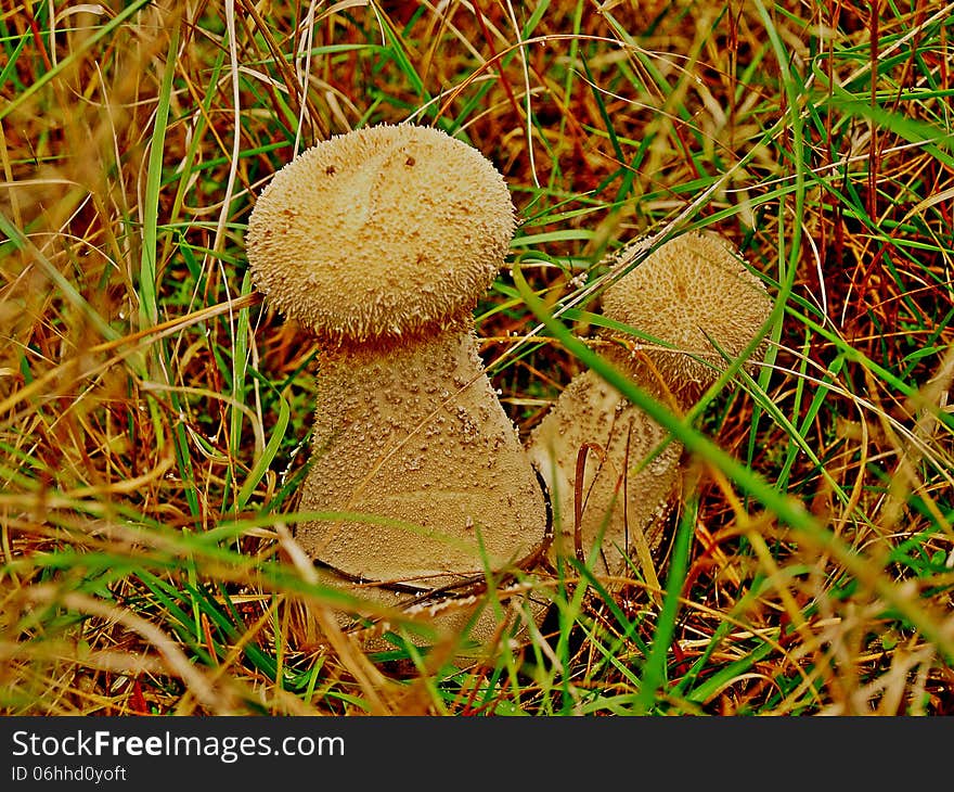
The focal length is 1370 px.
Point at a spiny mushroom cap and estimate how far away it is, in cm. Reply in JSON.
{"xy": [381, 233], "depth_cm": 25.6}
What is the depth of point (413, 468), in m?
0.291
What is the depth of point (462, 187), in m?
0.265
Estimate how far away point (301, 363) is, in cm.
36.1
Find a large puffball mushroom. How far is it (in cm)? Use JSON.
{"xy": [400, 356], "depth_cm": 27.8}
